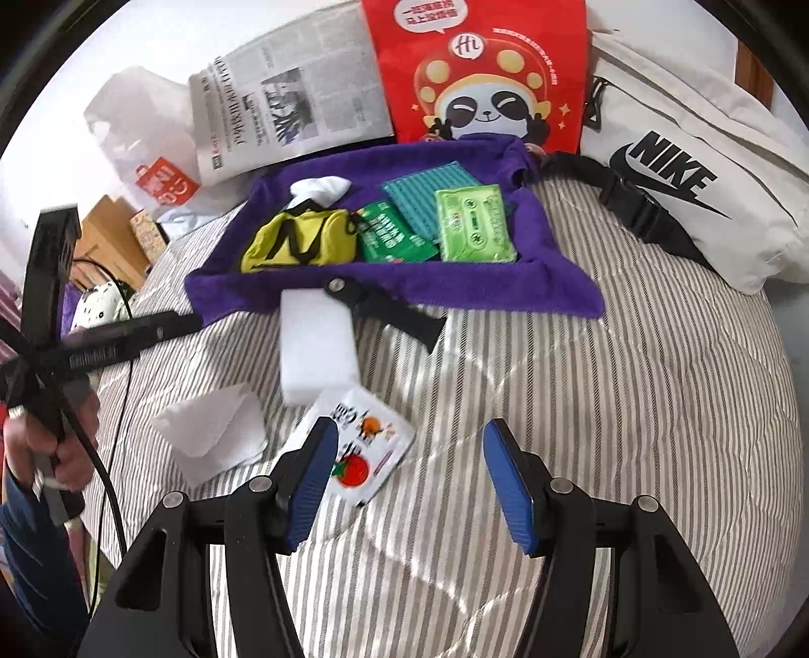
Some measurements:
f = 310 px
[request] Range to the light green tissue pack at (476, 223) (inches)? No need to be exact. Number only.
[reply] 9
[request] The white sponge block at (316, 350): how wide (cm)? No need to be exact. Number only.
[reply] 5
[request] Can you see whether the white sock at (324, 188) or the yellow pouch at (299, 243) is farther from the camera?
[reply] white sock
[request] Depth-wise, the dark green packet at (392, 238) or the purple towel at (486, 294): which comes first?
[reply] purple towel
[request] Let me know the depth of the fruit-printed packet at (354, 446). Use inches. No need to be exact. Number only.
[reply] 7
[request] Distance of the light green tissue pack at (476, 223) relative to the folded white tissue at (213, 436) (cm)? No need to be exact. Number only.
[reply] 27
